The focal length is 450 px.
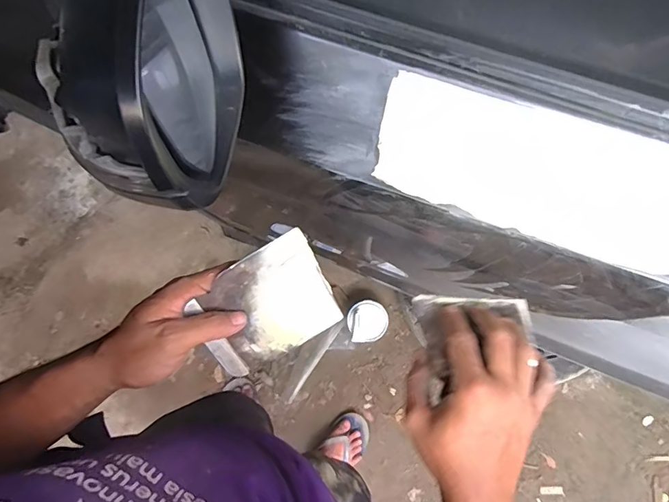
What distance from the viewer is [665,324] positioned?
0.483m

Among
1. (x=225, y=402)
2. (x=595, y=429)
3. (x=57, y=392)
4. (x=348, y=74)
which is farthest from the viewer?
(x=595, y=429)

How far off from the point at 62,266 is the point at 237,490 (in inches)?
66.57

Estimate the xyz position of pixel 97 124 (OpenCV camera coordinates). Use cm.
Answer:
(-15.5, -8.4, 31.4)

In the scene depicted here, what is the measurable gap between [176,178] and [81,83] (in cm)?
7.9

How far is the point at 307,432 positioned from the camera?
4.714 ft

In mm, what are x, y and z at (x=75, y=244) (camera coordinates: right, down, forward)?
(-958, -25, 1788)

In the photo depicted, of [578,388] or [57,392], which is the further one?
[578,388]

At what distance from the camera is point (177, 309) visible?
384 mm

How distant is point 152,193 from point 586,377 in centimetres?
142.1

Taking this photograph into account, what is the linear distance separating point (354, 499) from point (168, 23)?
2.198ft

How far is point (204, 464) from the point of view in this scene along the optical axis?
0.401m

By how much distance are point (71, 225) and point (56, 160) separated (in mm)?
296

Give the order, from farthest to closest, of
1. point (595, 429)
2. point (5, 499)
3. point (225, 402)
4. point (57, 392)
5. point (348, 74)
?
point (595, 429) → point (225, 402) → point (348, 74) → point (57, 392) → point (5, 499)

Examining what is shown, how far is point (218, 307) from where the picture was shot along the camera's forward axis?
0.400 m

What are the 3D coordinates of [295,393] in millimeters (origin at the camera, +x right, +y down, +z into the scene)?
(-120, 451, 1451)

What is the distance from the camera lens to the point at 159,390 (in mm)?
1543

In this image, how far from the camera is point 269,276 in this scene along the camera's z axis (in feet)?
1.344

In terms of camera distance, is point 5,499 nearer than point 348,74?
Yes

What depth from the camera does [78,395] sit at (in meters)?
0.379

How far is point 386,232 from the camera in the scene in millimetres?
618

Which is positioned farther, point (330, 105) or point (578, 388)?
point (578, 388)

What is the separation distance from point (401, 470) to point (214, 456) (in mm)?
1087
